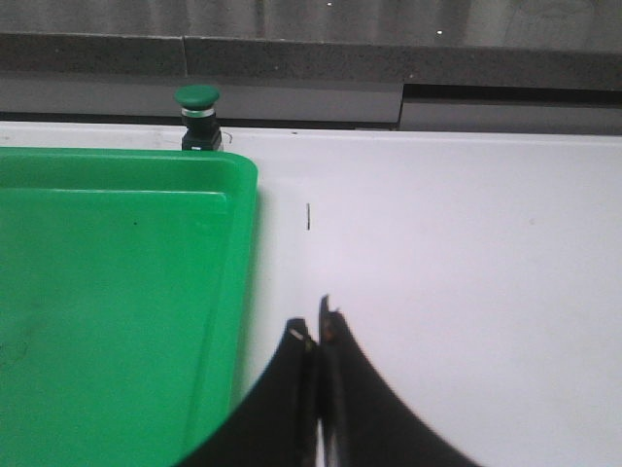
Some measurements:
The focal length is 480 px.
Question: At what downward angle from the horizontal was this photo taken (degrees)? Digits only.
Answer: 38

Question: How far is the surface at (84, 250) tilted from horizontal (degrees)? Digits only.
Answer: 0

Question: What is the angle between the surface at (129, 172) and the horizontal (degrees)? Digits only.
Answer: 79

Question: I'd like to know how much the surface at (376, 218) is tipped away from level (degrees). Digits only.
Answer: 0

